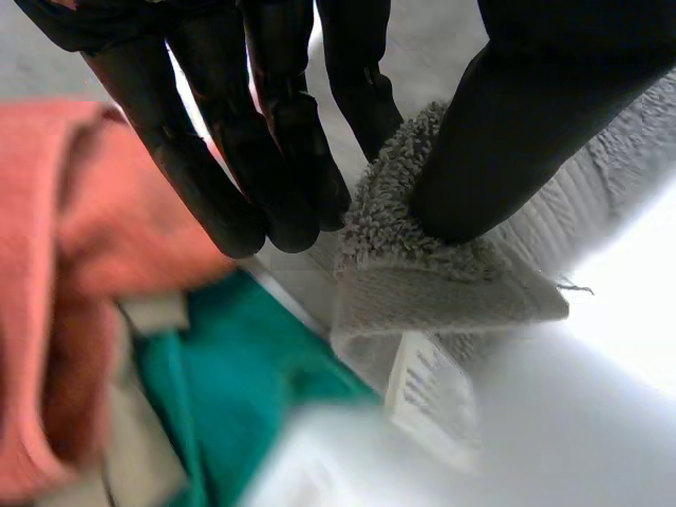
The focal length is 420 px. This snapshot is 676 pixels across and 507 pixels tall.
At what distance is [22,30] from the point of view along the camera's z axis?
495 millimetres

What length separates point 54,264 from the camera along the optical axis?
204 mm

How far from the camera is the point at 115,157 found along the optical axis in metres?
0.262

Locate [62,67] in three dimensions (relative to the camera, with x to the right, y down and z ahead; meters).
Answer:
(-0.359, -0.247, 0.533)

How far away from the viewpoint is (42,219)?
20.8 cm

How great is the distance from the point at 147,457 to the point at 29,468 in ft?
0.153

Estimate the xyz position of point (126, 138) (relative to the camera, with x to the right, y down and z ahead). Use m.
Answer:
(-0.147, -0.082, 0.285)

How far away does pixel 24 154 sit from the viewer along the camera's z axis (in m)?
0.233

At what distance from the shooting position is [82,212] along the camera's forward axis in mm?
219

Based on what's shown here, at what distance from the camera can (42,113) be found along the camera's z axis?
0.270 meters

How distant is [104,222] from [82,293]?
39mm

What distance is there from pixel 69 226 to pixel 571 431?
0.309m

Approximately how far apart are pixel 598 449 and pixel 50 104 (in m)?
0.421

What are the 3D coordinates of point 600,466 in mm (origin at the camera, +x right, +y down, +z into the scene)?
(155, 124, 244)

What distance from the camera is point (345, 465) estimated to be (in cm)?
24.6

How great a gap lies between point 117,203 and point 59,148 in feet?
0.174

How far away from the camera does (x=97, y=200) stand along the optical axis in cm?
22.8

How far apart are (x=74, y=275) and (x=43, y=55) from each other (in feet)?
1.531
